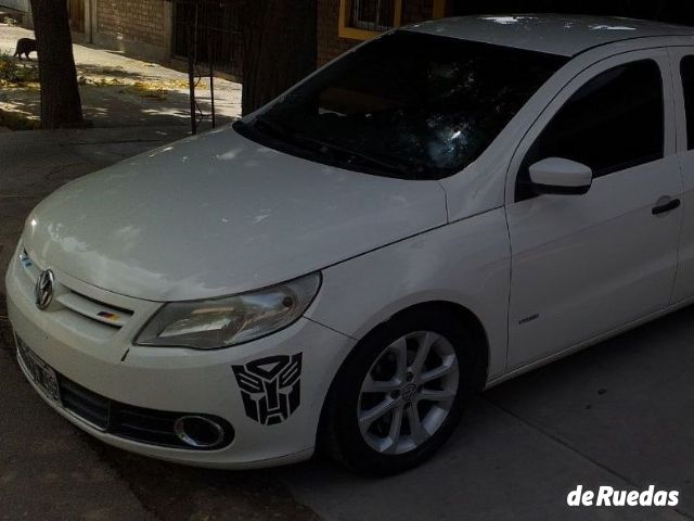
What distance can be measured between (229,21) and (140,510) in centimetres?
1393

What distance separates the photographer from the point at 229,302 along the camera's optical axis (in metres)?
3.40

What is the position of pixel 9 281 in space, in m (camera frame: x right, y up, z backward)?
(-1.40, -0.09, -4.12)

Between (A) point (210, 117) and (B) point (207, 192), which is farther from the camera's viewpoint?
(A) point (210, 117)

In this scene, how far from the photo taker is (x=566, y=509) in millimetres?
3779

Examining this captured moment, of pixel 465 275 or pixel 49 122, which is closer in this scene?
pixel 465 275

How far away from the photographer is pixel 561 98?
14.0ft

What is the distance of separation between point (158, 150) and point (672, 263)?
2.54 metres

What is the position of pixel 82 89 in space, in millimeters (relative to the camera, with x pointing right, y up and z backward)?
(-3801, 2458, -14320)

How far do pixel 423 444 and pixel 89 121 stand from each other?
8341mm

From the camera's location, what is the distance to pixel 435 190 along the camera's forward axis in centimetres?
393

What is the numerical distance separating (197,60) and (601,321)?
14.3m

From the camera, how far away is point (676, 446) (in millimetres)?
4258

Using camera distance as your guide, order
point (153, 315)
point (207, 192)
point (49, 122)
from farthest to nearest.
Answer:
point (49, 122)
point (207, 192)
point (153, 315)

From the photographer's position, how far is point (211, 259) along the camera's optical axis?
351 centimetres

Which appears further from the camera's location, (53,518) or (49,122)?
(49,122)

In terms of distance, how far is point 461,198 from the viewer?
3934 millimetres

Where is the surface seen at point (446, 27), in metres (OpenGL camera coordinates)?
(0.51, 1.19, -5.08)

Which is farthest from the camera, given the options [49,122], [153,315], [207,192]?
[49,122]

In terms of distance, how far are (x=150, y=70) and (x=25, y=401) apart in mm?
13883

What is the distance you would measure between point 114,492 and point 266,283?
106 centimetres

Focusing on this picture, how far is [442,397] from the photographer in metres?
3.97

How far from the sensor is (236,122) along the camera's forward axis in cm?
508
